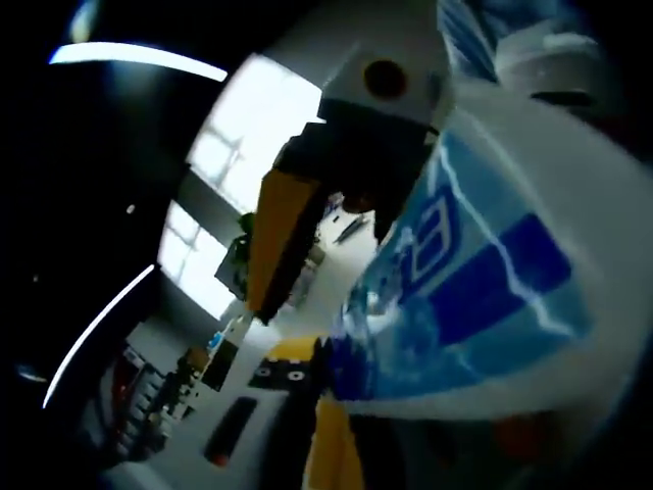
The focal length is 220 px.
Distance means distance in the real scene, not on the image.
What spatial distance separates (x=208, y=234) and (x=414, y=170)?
137.19 inches

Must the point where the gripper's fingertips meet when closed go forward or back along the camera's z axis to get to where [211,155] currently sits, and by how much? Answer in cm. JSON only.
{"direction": "forward", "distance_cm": 231.1}

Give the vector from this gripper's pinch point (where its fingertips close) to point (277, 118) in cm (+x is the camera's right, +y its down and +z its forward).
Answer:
(-64.9, -149.7, 201.8)

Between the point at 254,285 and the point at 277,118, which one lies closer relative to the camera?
the point at 254,285

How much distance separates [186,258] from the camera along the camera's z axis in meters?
3.23

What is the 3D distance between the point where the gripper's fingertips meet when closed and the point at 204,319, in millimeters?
4821

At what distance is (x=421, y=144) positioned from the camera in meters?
0.11

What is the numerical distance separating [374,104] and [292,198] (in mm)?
78

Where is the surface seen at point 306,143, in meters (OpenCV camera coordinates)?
(-0.013, -0.050, 0.098)

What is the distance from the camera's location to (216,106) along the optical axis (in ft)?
6.81

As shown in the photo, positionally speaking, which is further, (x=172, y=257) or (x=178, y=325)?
(x=178, y=325)

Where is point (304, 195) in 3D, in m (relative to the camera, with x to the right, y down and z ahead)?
(-0.012, -0.020, 0.089)

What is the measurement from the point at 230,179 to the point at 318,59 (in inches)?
74.71

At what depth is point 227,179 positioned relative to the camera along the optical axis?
256.9cm

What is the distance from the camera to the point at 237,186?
8.524 ft

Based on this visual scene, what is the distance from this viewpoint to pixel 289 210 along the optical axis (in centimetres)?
8.8

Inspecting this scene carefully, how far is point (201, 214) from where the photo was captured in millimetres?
2830

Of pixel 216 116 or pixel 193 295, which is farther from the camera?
pixel 193 295

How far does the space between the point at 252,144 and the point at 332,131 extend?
2.68 metres

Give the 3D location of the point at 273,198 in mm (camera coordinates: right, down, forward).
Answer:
(-25, -19, 89)

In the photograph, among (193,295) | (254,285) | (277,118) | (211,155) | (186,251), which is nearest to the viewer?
(254,285)

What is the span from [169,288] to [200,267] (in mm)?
1353

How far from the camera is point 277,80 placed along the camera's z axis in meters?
1.88

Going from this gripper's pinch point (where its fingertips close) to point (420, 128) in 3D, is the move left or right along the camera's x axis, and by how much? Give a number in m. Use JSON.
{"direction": "right", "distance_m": 0.054}

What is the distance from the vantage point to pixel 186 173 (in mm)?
2550

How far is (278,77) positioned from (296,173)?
8.717 feet

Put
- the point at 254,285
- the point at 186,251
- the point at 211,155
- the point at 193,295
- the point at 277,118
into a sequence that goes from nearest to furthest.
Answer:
the point at 254,285 < the point at 277,118 < the point at 211,155 < the point at 186,251 < the point at 193,295
